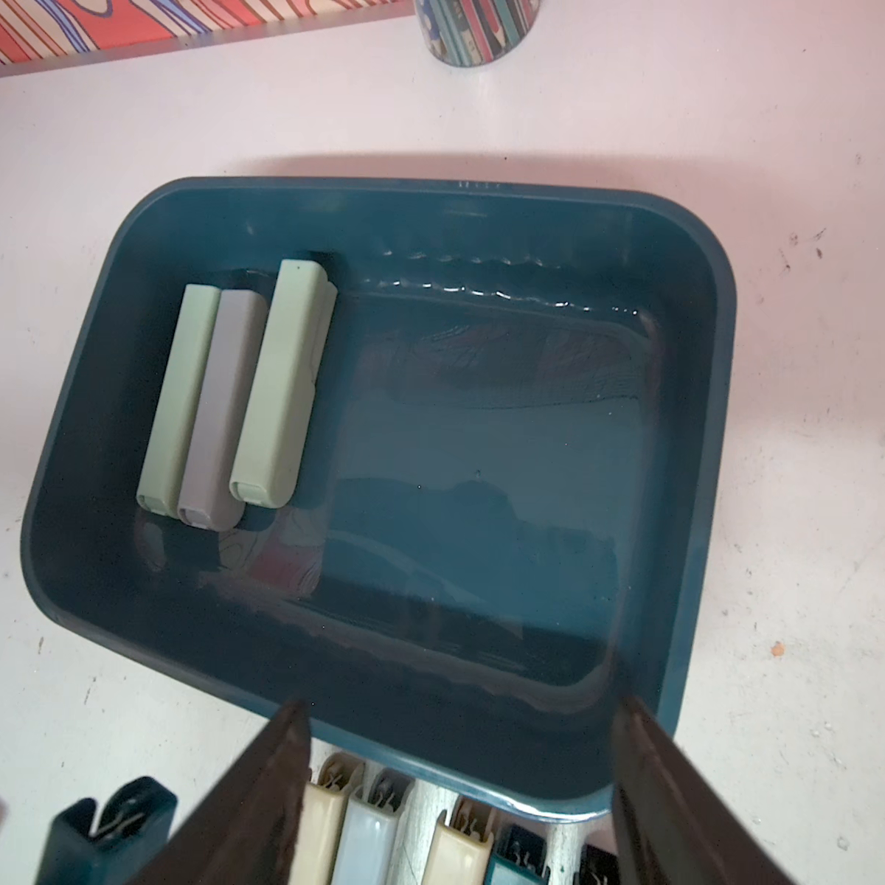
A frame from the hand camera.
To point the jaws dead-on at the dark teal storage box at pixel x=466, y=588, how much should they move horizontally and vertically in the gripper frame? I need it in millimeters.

3mm left, 104mm down

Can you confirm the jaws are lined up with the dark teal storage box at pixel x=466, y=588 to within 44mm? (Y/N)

N

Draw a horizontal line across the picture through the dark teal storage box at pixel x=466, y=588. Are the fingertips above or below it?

below

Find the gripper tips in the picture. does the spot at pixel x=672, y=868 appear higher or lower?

lower

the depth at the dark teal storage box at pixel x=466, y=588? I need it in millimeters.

277mm

